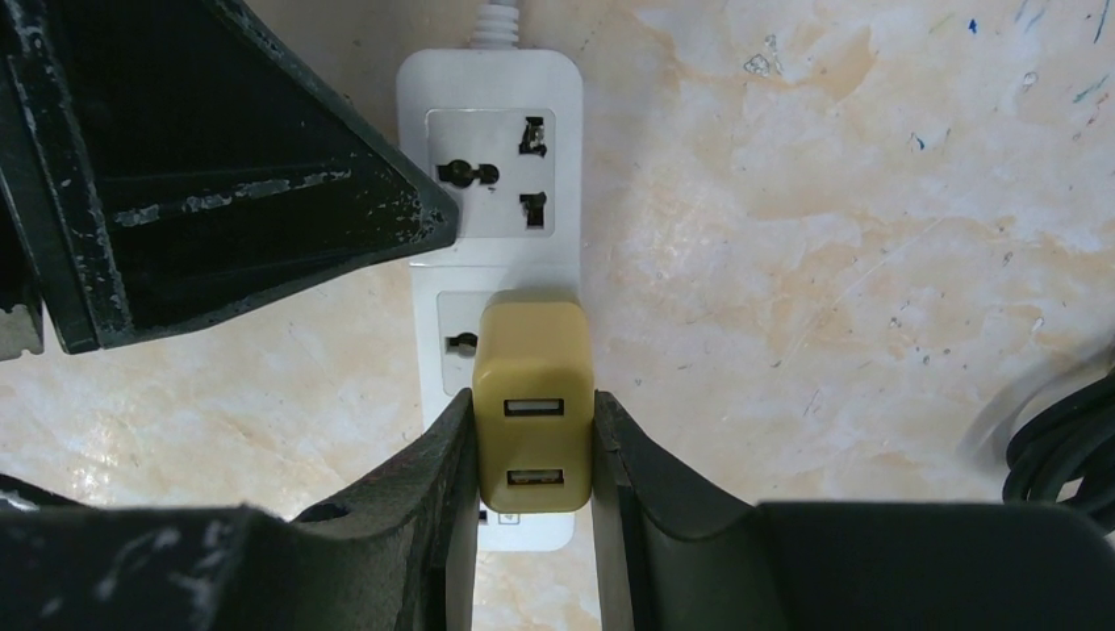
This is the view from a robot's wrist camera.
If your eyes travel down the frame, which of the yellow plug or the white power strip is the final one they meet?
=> The yellow plug
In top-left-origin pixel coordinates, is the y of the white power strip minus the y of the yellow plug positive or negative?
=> Negative
